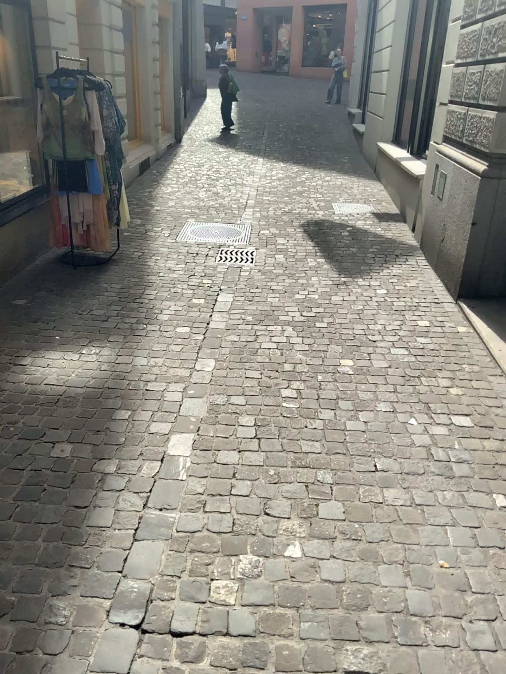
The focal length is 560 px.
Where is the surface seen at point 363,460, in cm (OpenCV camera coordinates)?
(50, 59, 252)

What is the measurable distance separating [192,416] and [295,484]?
72 centimetres

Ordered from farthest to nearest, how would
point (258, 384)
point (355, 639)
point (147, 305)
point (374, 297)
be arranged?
1. point (374, 297)
2. point (147, 305)
3. point (258, 384)
4. point (355, 639)

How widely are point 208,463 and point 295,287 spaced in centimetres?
249

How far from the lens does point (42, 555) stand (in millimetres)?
1944

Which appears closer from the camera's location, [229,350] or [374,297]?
[229,350]

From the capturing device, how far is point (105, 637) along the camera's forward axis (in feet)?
5.43

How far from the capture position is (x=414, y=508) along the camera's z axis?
2.23 meters

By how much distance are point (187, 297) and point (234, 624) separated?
294cm

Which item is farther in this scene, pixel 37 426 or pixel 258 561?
pixel 37 426

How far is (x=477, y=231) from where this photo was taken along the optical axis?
418 centimetres

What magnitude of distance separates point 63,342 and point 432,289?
301cm

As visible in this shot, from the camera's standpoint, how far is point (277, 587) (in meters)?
1.84

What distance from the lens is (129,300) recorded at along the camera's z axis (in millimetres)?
4281

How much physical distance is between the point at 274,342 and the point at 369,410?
95 centimetres

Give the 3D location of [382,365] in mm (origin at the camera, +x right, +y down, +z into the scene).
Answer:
(794, 222, 3412)

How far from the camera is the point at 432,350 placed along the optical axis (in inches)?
144

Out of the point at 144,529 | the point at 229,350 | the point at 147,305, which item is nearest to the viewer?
the point at 144,529

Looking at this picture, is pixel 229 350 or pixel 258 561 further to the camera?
pixel 229 350

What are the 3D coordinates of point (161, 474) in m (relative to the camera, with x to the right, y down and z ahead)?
(-0.39, 0.62, 2.40)

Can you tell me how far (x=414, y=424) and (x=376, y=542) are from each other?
92 centimetres

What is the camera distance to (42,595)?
1.79 m

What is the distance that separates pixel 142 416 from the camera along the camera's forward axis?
2.83 meters
